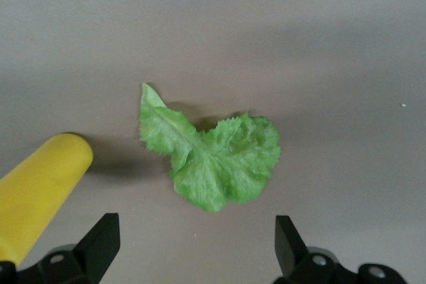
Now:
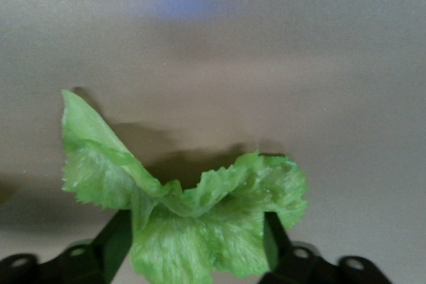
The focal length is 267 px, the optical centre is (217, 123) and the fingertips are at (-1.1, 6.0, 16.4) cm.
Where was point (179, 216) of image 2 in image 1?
[204, 157]
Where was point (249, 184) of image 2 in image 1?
[244, 135]
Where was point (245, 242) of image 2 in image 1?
[244, 173]
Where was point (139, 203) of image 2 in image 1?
[181, 149]
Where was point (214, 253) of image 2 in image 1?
[225, 186]
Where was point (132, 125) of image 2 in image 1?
[177, 103]
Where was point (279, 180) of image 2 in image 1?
[261, 131]
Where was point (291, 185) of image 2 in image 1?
[268, 134]
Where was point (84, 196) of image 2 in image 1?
[150, 144]
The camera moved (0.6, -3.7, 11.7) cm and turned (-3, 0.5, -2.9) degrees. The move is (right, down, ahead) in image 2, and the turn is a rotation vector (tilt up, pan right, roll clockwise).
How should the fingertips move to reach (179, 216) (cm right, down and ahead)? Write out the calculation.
Same point in image 1: (204, 157)
Lens distortion: small
Without the rotation = (204, 157) rotated by (3, -0.5, 2.9) degrees = (200, 142)
Shift in y = 142 - 216 = -74 px
Pixels from centre = 142 - 123 = 19 px
Depth = (focal length * move down - pixels from centre * move ahead) / shift = (267 * (-3.7) - 19 * 11.7) / (-74) = (-987.9 - 222.3) / (-74) = -1210.2 / (-74) = 16.4 cm
Right of the camera = (x - centre x) * depth / focal length = (179 - 217) * 16.4 / 267 = -2.3 cm
Down from the camera = (y - centre y) * depth / focal length = (216 - 123) * 16.4 / 267 = 5.7 cm
From the fingertips = (right, down, depth) - fingertips = (-2.3, 5.7, 16.4) - (-1.1, 6.0, 16.4) = (-1.2, -0.3, 0.0) cm
Would the fingertips close on that exact spot? yes
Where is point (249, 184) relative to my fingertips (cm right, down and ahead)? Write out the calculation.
Same point in image 1: (244, 135)
Lens distortion: small
Without the rotation = (244, 135) rotated by (3, -0.5, 2.9) degrees = (241, 122)
Shift in y = 122 - 184 = -62 px
Pixels from centre = 122 - 123 = -1 px
Depth = (focal length * move down - pixels from centre * move ahead) / shift = (267 * (-3.7) - (-1) * 11.7) / (-62) = (-987.9 - (-11.7)) / (-62) = -976.2 / (-62) = 15.7 cm
Right of the camera = (x - centre x) * depth / focal length = (249 - 217) * 15.7 / 267 = 1.9 cm
Down from the camera = (y - centre y) * depth / focal length = (184 - 123) * 15.7 / 267 = 3.6 cm
From the fingertips = (right, down, depth) - fingertips = (1.9, 3.6, 15.7) - (-1.1, 6.0, 16.4) = (3.0, -2.4, -0.7) cm
Would the fingertips close on that exact spot? no
